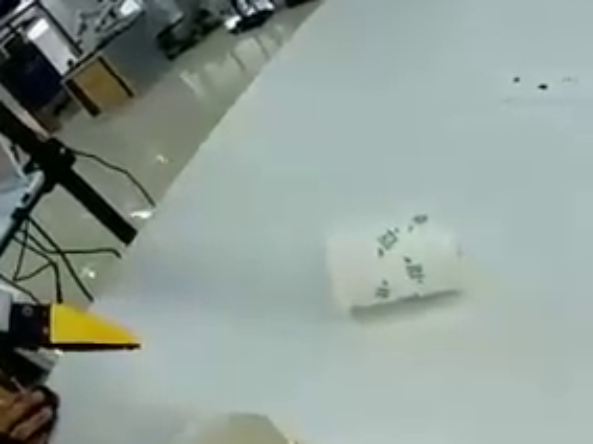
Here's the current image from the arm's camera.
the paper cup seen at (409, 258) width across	5.4 cm
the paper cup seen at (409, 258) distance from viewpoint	27.1 cm
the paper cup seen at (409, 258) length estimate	9.0 cm
